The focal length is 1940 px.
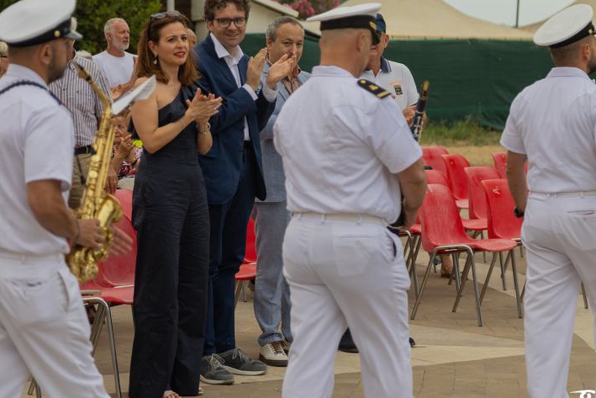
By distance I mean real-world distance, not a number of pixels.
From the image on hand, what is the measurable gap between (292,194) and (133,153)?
732 centimetres

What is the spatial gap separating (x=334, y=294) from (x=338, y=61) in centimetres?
93

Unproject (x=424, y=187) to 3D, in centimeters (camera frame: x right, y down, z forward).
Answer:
(50, -5, 773)

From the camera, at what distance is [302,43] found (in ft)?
40.0

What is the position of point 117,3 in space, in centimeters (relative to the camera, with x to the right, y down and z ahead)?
(-292, -315, 3125)

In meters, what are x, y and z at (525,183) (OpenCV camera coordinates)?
(1.17, -0.08, 9.94)

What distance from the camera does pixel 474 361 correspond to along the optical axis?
39.7 feet

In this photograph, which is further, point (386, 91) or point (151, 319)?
point (151, 319)

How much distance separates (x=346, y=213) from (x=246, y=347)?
5486 mm

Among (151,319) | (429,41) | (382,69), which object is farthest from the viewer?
(429,41)

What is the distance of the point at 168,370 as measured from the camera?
10352mm

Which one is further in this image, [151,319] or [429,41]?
[429,41]

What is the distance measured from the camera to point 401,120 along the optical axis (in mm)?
7541

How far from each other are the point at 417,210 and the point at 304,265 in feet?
1.73

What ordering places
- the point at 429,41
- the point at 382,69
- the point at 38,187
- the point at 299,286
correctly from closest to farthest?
the point at 38,187 < the point at 299,286 < the point at 382,69 < the point at 429,41

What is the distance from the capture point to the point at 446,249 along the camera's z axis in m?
14.9

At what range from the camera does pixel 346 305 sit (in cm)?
778

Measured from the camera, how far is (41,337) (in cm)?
677

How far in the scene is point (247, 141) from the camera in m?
11.6

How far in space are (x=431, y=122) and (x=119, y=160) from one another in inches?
1116

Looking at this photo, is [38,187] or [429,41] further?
[429,41]

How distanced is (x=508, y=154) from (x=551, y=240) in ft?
2.37

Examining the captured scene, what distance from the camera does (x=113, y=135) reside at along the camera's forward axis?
734 cm
